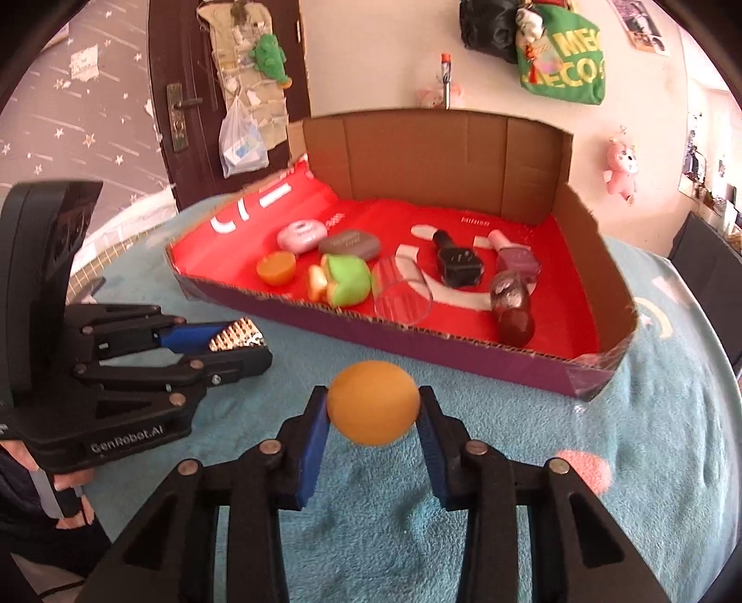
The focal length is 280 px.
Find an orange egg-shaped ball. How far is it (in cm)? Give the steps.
Location: (372, 398)
Edges: (373, 360), (373, 445)
Apparent span = 445 − 360 = 85 px
Physical span ≈ 3.6 cm
Distance = focal length × physical span / apparent span = 280 × 3.6 / 85 = 11.9 cm
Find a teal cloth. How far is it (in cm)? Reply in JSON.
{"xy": [372, 536], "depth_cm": 10.4}
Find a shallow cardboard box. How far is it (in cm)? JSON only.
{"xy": [503, 166], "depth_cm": 27.8}
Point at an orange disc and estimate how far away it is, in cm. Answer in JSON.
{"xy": [277, 269], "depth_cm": 23.8}
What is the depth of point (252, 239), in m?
0.291
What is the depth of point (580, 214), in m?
0.185
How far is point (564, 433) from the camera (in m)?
0.128
